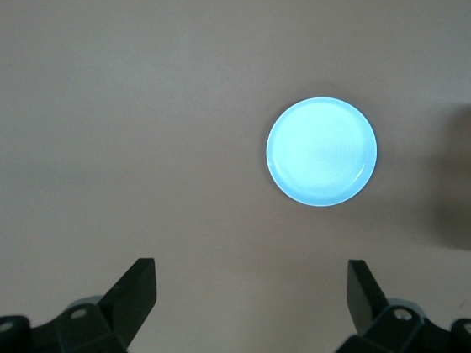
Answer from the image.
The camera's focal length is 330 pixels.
Aligning with the light blue plate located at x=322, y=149. Lateral correction? Vertical correction? Right: 3.8 inches, up: 1.5 inches
Let me know the depth of the light blue plate. 22.2 inches
